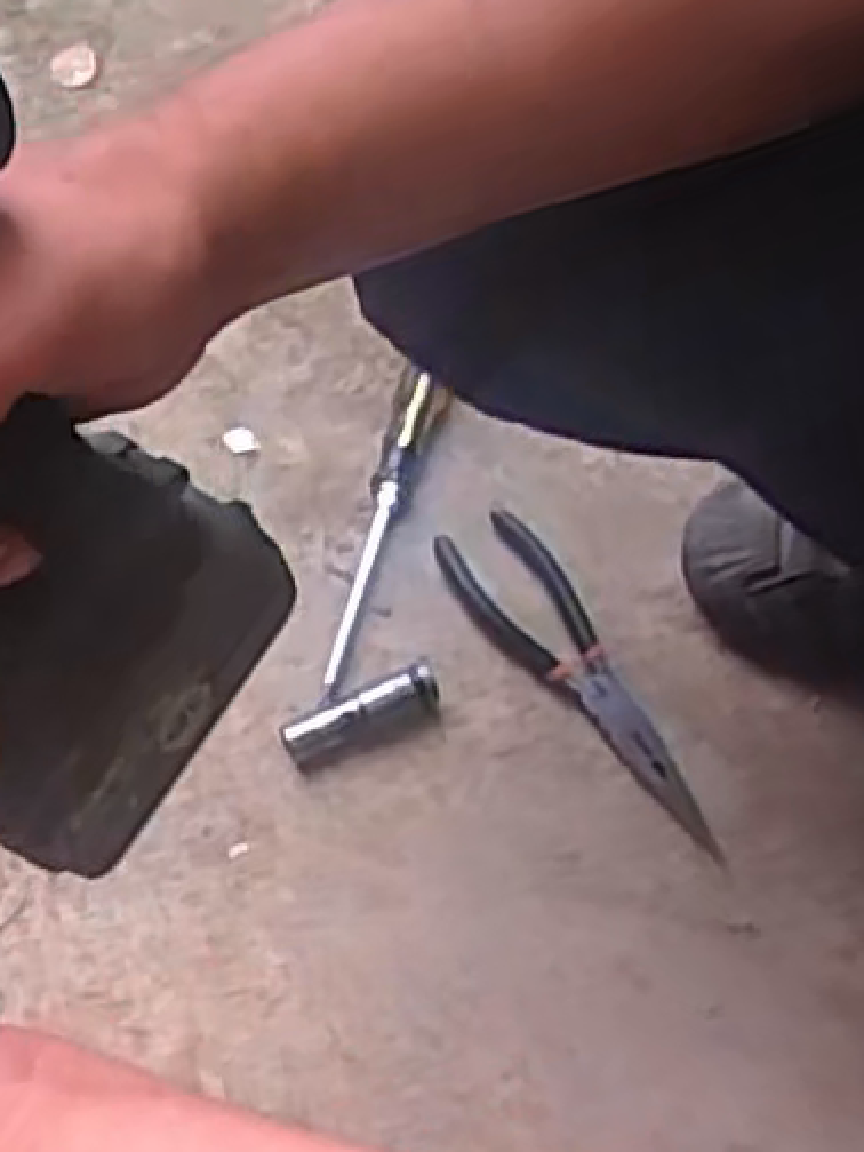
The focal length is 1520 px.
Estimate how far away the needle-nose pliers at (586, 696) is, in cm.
73.9
